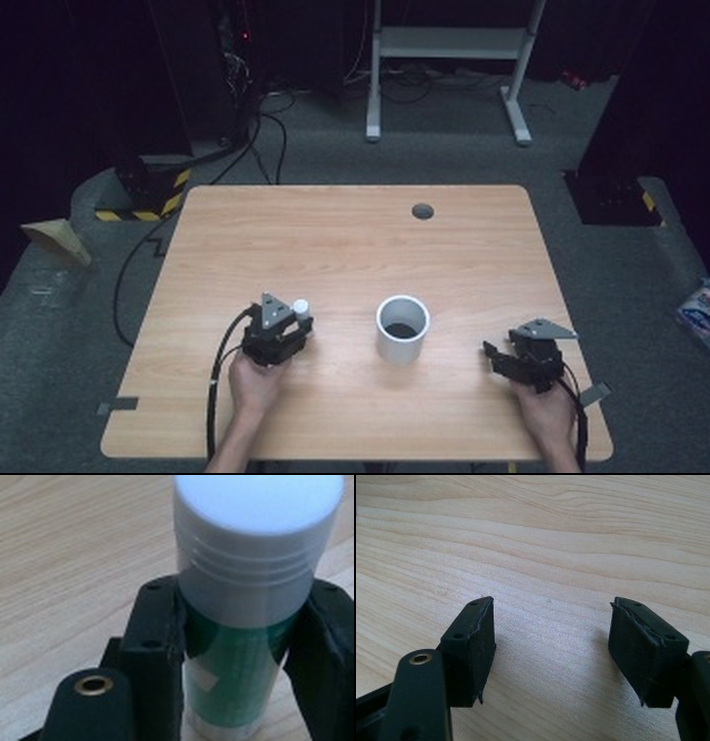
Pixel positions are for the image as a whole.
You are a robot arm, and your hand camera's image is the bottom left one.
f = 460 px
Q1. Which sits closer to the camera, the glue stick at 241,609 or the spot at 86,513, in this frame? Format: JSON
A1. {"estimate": "glue stick at 241,609"}

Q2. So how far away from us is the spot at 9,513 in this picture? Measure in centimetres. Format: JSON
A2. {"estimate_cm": 20.0}

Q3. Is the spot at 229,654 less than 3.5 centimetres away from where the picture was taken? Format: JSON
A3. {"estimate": false}

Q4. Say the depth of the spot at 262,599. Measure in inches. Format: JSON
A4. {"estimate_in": 2.9}

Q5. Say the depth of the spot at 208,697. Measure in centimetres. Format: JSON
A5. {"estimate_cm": 10.6}

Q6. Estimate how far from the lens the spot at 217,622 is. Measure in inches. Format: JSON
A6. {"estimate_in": 3.2}

